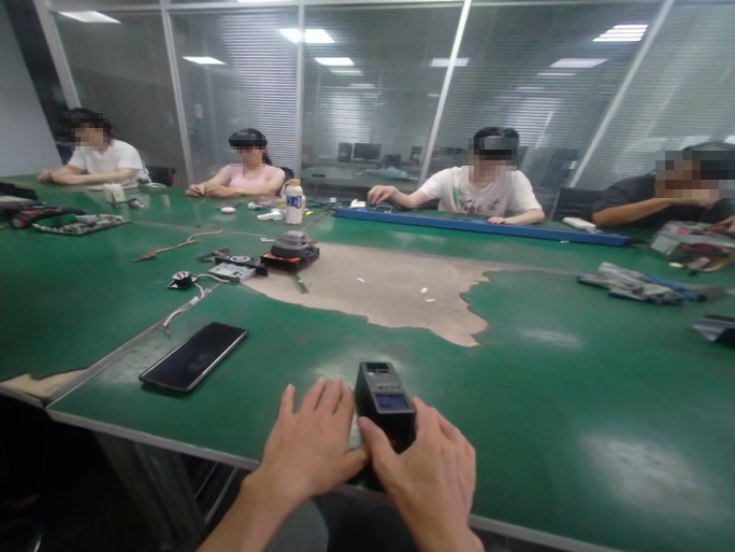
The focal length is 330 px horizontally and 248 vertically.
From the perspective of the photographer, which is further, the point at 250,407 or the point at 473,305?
the point at 473,305

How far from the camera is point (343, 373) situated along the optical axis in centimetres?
47.0

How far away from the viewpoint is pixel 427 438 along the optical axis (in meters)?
0.332

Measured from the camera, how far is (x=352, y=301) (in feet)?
2.317

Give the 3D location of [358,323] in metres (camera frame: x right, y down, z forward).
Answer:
(-0.020, 0.117, 0.623)

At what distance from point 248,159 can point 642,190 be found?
7.393 ft

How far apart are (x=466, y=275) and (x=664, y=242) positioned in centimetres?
100.7

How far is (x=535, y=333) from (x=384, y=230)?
0.913 metres

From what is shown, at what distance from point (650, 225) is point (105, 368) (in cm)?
245.8

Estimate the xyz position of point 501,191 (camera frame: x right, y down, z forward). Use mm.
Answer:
(682, -578, 1836)

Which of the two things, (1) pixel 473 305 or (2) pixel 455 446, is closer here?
(2) pixel 455 446

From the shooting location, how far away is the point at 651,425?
0.478 metres

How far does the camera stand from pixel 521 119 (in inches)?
275.77

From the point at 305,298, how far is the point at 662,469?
1.890 feet

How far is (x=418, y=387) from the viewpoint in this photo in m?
0.475

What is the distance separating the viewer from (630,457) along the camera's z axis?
425 mm

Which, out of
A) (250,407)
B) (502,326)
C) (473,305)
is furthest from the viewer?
(473,305)

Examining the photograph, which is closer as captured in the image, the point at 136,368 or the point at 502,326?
the point at 136,368

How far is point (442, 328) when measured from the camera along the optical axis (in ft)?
2.136

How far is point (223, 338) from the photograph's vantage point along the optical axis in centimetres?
50.6

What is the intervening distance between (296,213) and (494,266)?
0.743m

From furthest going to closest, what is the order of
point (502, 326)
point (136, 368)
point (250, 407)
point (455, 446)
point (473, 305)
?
point (473, 305)
point (502, 326)
point (136, 368)
point (250, 407)
point (455, 446)

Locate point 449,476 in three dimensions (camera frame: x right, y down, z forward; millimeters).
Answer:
(71, 235, 308)
